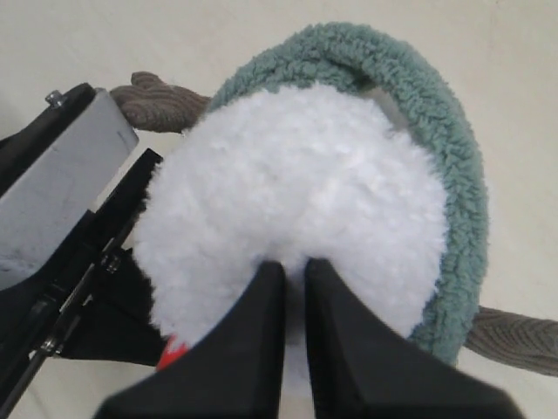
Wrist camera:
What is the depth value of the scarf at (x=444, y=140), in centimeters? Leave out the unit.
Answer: 12.8
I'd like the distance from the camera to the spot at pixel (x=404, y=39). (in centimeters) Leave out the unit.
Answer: 31.6
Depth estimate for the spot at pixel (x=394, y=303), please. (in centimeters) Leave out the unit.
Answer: 12.4
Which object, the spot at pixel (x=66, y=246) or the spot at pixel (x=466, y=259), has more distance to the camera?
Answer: spot at pixel (x=66, y=246)
